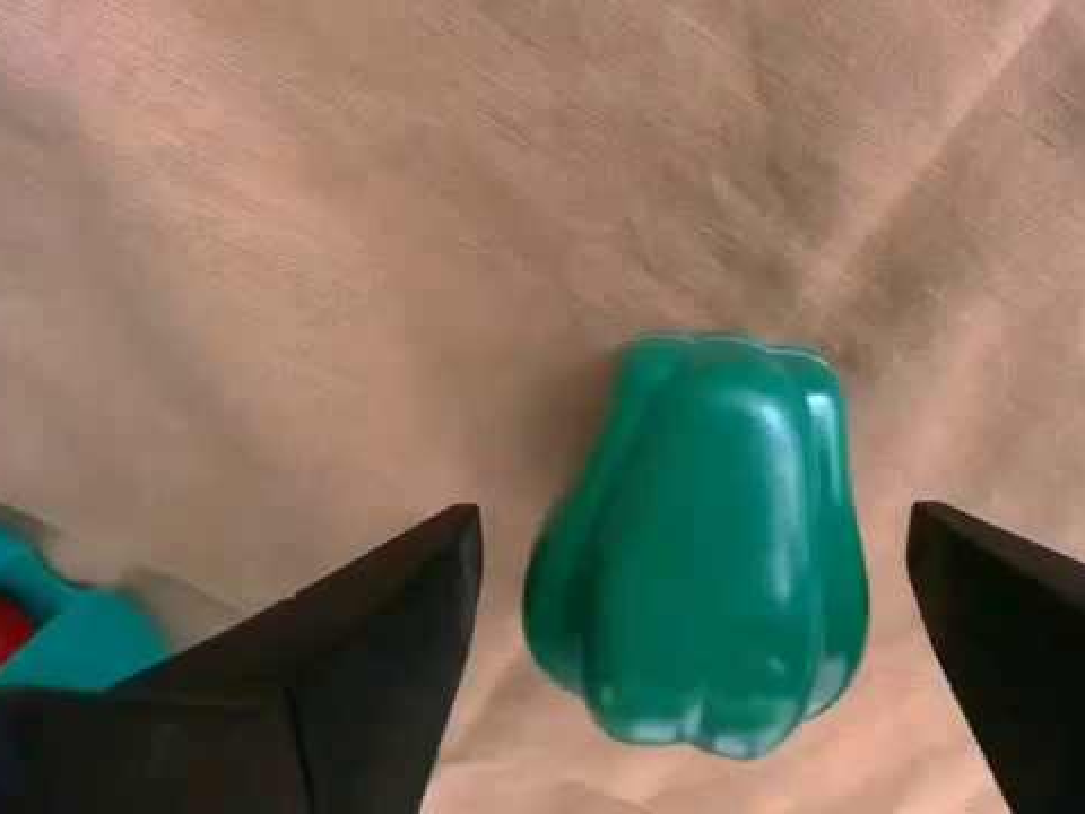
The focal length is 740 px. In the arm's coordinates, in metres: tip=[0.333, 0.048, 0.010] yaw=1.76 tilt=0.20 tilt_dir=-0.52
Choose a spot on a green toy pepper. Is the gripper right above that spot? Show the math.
Green toy pepper: pixel (695, 577)
Spot straight below the gripper: (704, 531)
Gap right in the image ≈ -0.001 m
Gap up in the image ≈ 0.011 m (measured parallel to the ground, though from here the point appears below the landing spot)
Image right, in the arm's axes = (cos(yaw), sin(yaw)) = (cos(1.76), sin(1.76)) = (-0.188, 0.982)
Image up, in the arm's axes = (-sin(yaw), cos(yaw)) = (-0.982, -0.188)
Move = gap right × image right + gap up × image up = -0.001 × (-0.188, 0.982) + 0.011 × (-0.982, -0.188) = (-0.011, -0.003) m
Goal = tip + move = (0.333, 0.048) + (-0.011, -0.003) = (0.322, 0.045) m
Length of the move = √((-0.011)² + (-0.003)²) = 0.011 m
Lined up (within 0.02 m)? 0.011 < 0.02, so yes
